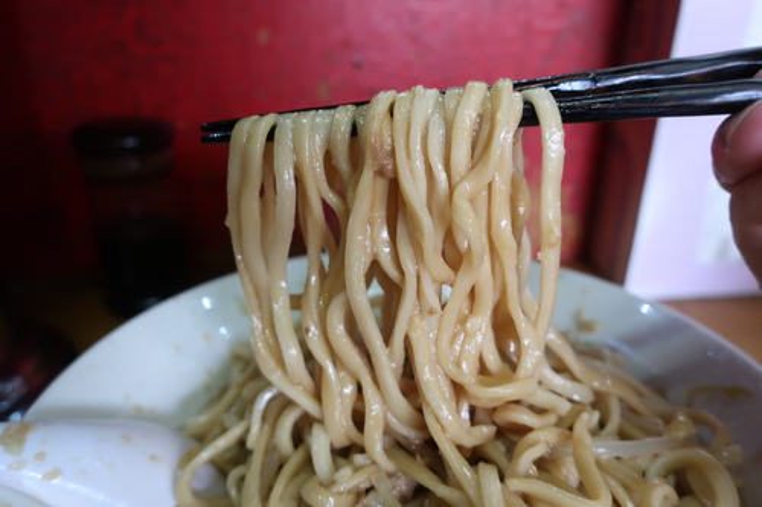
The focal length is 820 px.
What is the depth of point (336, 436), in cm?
31.7
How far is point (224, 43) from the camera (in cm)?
44.9
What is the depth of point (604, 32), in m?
0.475
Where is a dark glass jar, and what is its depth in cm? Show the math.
Location: (134, 210)
Opposite edges: (121, 119), (148, 306)
Apparent span = sqrt((148 - 121)^2 + (306 - 119)^2) = 189 px
Real span: about 10.5 cm
Depth = focal length * real span / apparent span = 820 * 10.5 / 189 = 45.6 cm
